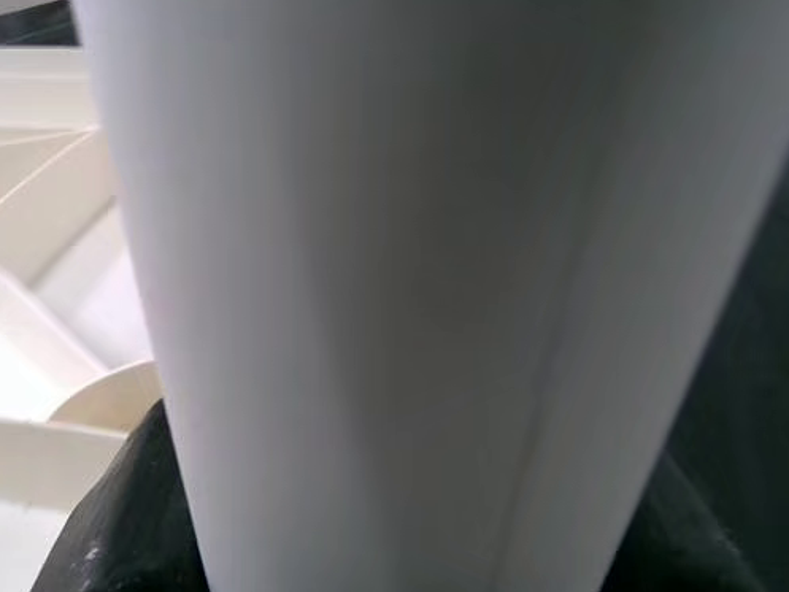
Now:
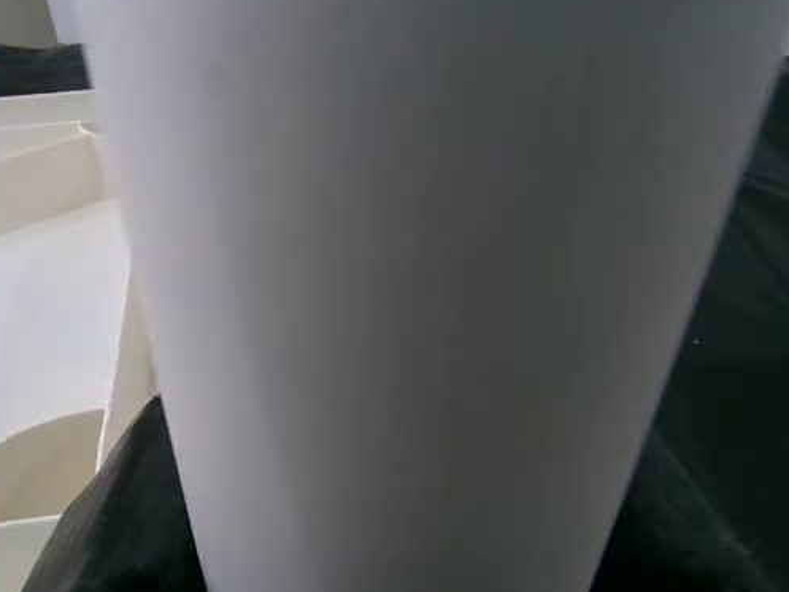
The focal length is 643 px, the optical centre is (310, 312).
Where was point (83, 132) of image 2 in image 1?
hidden
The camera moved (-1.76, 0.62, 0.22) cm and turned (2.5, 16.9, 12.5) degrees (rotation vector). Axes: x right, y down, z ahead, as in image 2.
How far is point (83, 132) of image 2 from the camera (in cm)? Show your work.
Match in image 1: hidden, so can't triangulate
Estimated depth ~ 32.3 cm
